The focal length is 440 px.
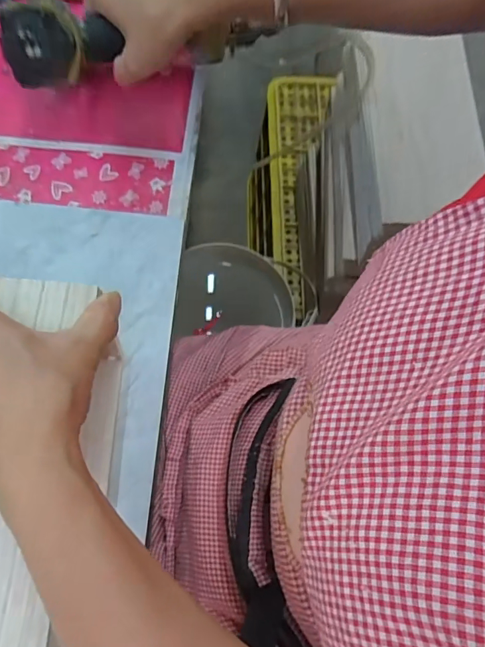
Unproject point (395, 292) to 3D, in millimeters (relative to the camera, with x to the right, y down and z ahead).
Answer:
(67, -11, 211)

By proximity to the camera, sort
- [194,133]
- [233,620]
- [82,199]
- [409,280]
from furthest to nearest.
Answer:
[194,133], [82,199], [233,620], [409,280]

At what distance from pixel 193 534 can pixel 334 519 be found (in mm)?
233

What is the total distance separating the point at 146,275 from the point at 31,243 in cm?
11.8

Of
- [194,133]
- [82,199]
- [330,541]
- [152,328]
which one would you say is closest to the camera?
[330,541]

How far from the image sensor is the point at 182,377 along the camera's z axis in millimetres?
504

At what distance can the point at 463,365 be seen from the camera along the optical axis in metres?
0.162

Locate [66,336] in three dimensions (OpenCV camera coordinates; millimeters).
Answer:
(-100, 9, 242)

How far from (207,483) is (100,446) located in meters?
0.099

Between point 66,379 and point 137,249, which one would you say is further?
point 137,249

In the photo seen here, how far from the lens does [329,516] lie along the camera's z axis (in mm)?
174

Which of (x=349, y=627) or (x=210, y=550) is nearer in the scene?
(x=349, y=627)

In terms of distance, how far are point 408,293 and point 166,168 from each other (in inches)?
14.34

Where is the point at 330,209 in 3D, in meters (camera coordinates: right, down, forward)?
(0.131, -0.166, 0.740)

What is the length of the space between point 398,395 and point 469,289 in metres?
0.049

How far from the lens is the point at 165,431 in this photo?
478 mm

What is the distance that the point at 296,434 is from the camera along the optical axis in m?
0.270

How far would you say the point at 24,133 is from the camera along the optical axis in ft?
1.648

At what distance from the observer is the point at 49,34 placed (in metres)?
0.401

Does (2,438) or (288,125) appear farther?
(288,125)

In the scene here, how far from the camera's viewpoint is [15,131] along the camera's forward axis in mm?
500

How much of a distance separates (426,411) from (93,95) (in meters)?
0.503

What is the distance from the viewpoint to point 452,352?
17.8cm
